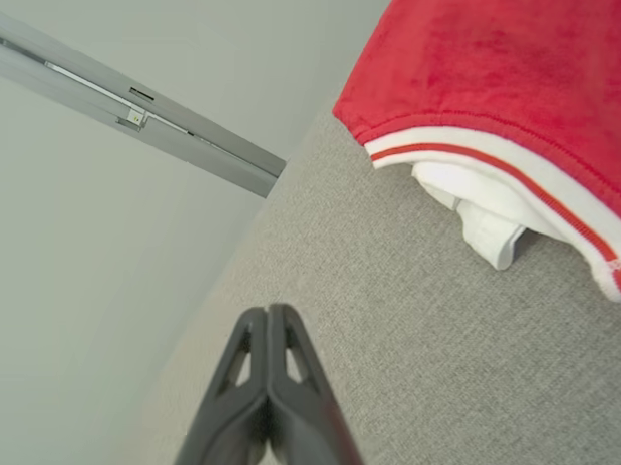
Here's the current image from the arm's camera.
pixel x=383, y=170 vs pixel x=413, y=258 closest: Pixel x=413, y=258.
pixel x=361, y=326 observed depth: 9 inches.
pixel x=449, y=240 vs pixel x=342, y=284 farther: Pixel x=342, y=284.
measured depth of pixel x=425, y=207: 9 inches.
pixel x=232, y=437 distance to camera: 3 inches.
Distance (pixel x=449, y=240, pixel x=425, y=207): 1 inch.
